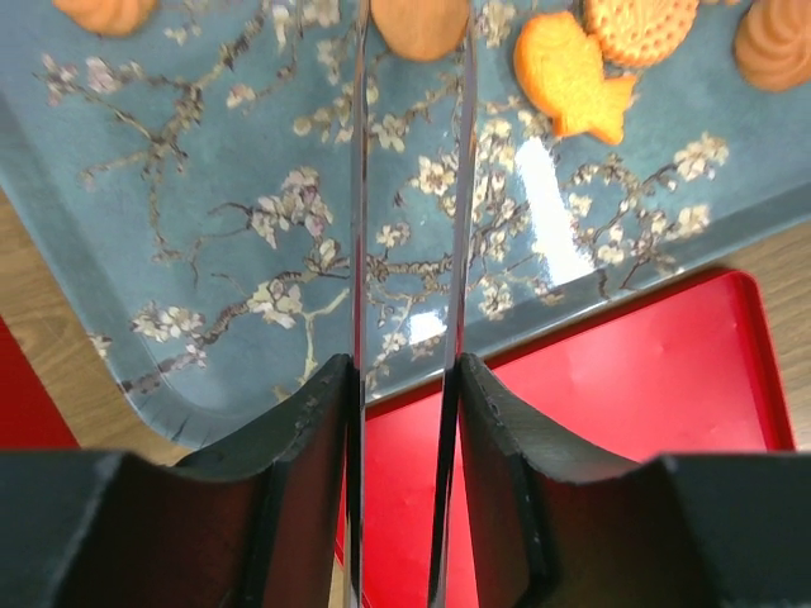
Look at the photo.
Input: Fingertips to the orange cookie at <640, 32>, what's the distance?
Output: The gap is 0.175 m.
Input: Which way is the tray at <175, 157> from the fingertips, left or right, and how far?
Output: My estimate is 0.101 m to the left.
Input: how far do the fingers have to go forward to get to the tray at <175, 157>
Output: 0.108 m ahead.
